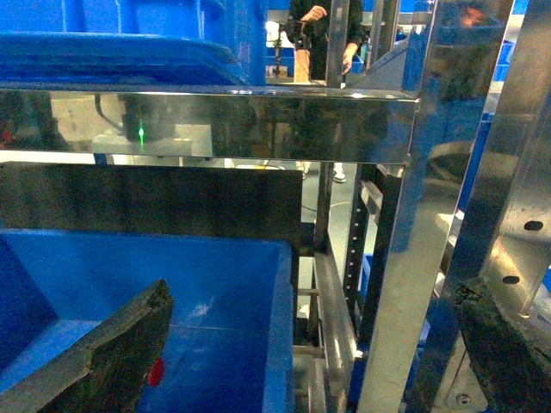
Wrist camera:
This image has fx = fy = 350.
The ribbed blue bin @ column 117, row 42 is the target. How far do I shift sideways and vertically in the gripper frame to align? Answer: 8.8 cm to the left, then 5.8 cm up
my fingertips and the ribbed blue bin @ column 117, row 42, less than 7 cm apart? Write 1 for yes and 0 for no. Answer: 0
